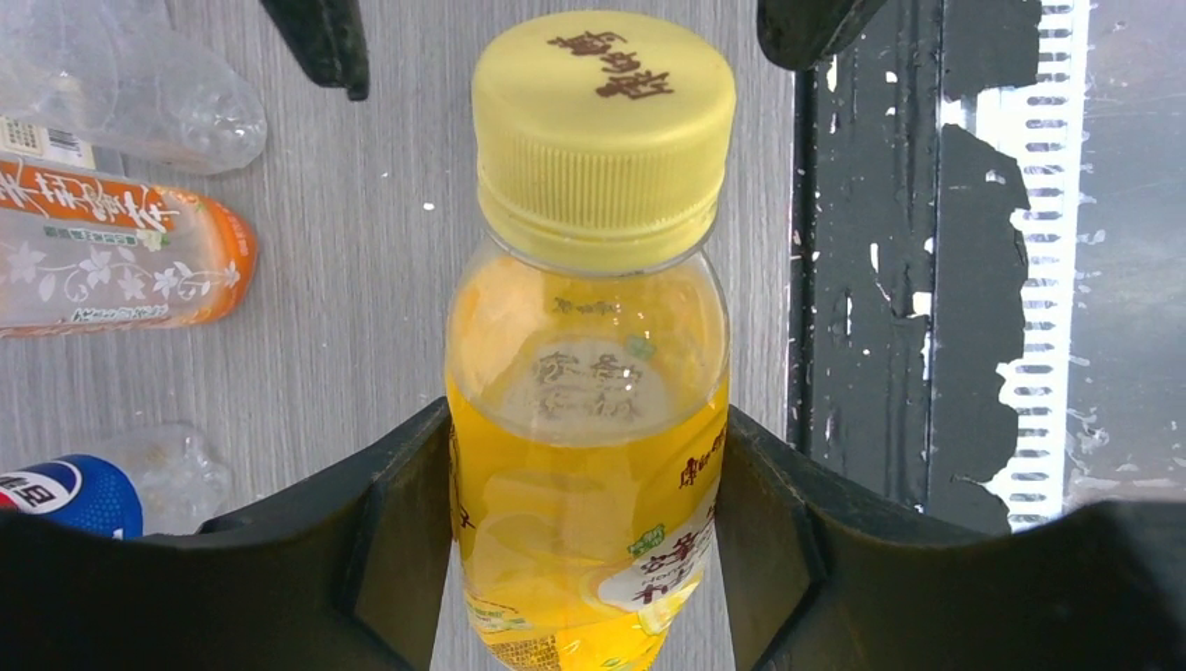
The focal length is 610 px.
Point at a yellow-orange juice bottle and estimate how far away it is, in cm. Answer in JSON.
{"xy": [586, 357], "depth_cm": 8.5}
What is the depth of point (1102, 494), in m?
0.302
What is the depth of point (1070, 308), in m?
0.297
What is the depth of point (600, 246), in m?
0.069
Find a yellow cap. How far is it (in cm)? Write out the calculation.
Position in the image: (603, 84)
Edge pixels: (477, 141), (727, 141)
Size in pixels = 727 - 477 = 250 px
Actual size ≈ 2.7 cm
Depth = focal length × actual size / size in pixels = 610 × 2.7 / 250 = 6.6 cm
